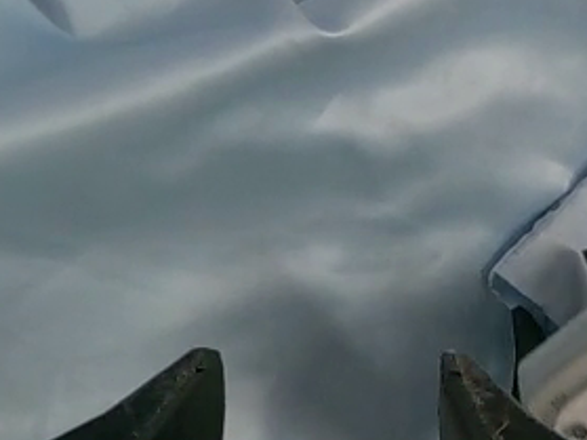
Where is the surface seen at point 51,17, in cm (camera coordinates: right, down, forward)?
(-9.0, -7.5, 32.2)

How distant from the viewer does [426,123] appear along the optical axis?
40.6 centimetres

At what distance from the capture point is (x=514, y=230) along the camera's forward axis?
444mm

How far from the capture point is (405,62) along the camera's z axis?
39.2cm

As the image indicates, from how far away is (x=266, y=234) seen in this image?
37.6cm

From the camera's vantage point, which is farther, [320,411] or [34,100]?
[320,411]

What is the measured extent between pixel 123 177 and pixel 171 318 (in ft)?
0.210

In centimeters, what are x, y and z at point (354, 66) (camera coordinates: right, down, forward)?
(2.9, -7.1, 38.6)

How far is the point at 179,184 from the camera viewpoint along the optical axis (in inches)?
13.96

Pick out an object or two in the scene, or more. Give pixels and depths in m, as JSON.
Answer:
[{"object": "pillowcase", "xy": [228, 102], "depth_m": 0.360}]

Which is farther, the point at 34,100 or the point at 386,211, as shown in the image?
the point at 386,211

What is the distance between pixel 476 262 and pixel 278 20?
166 mm

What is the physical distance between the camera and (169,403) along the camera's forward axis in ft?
0.375

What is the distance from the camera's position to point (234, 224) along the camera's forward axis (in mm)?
369

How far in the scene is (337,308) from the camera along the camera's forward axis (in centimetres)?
40.1

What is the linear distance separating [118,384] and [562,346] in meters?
0.184

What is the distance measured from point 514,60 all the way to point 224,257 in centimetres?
18.4

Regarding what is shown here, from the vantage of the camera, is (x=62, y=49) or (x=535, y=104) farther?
(x=535, y=104)
